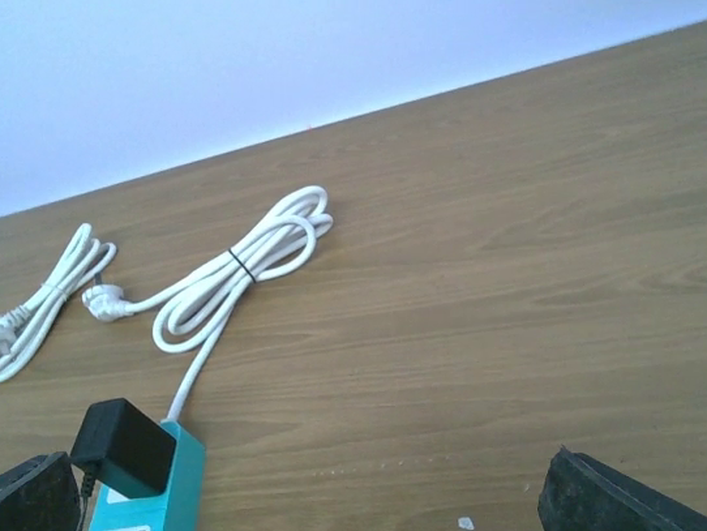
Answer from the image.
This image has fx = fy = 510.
Is the black plug's pixel x-coordinate greater than half the image width? Answer: no
If a hook dragged the black plug horizontally until it lined up with the picture's centre, would it move right or left? Answer: right
